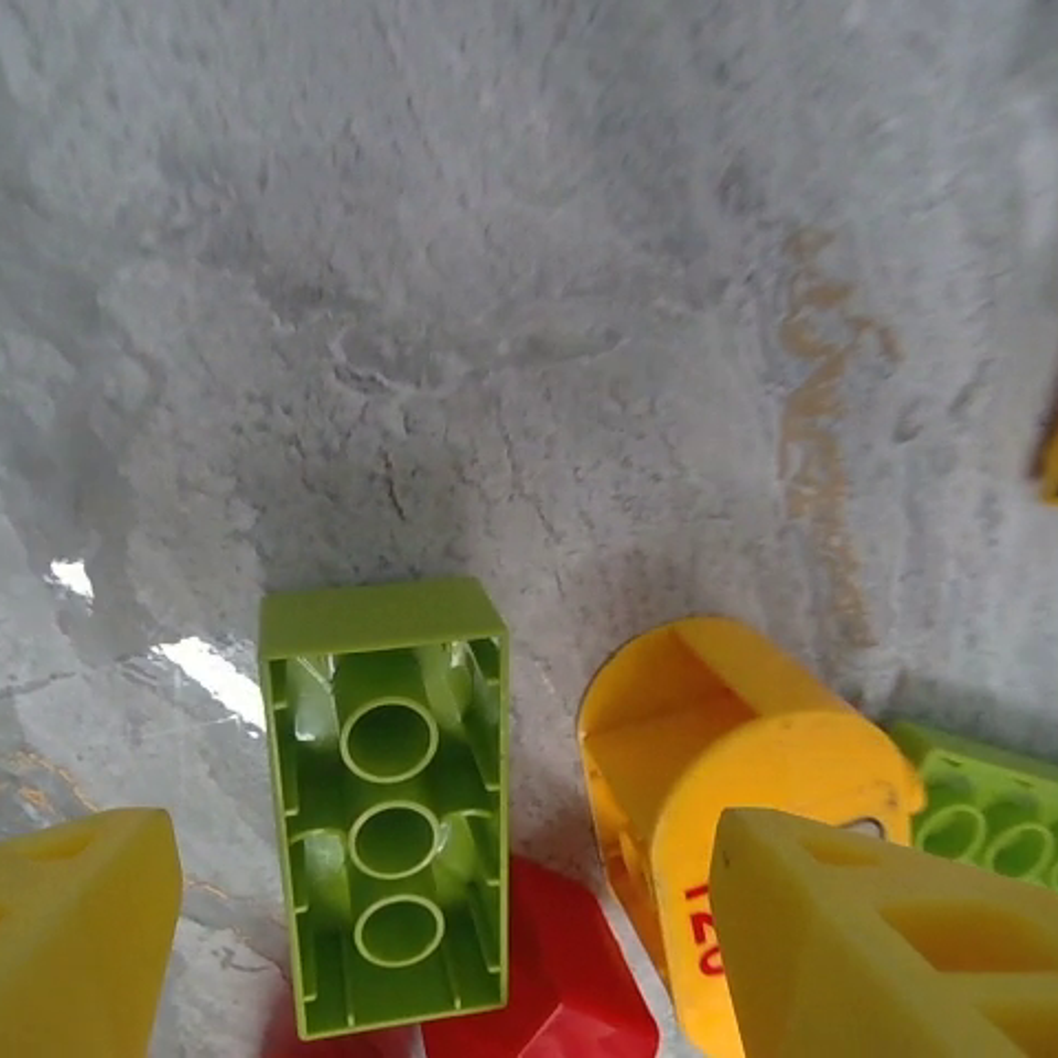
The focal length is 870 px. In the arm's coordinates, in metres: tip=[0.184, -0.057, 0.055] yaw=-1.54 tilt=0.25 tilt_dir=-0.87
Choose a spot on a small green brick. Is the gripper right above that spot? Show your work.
Small green brick: at (384, 682)
Where the gripper would land: (408, 742)
Gap right in the image: about -0.004 m
Gap up in the image: about 0.009 m
Image right, in the arm's axes = (cos(yaw), sin(yaw)) = (cos(-1.54), sin(-1.54)) = (0.031, -1.000)
Image up, in the arm's axes = (-sin(yaw), cos(yaw)) = (1.000, 0.031)
Move = gap right * image right + gap up * image up = -0.004 * (0.031, -1.000) + 0.009 * (1.000, 0.031) = (0.009, 0.004) m
Target = tip + move = (0.184, -0.057) + (0.009, 0.004) = (0.193, -0.053) m
Length of the move = sqrt(0.009^2 + 0.004^2) = 0.010 m
Lined up (within 0.02 m)? 0.010 < 0.02, so yes
